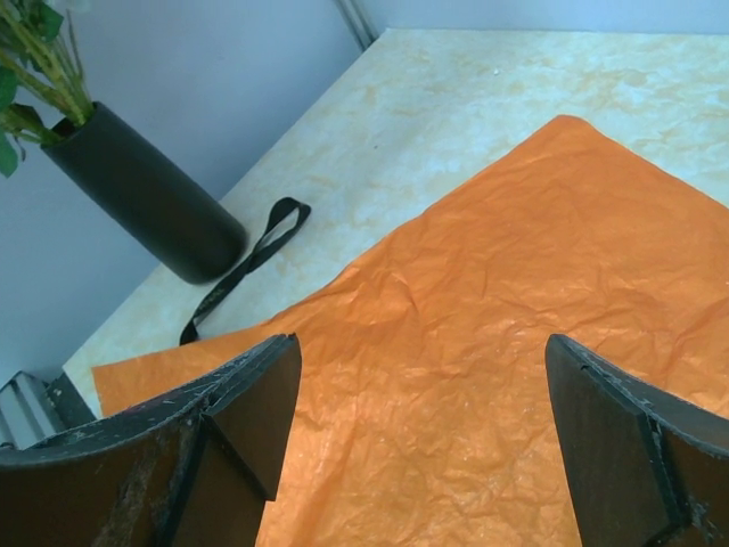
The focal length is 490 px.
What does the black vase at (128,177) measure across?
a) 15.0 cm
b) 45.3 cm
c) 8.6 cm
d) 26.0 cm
c)
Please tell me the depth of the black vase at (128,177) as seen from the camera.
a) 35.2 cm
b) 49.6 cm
b)
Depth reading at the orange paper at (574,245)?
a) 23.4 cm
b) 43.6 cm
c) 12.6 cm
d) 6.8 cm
b)
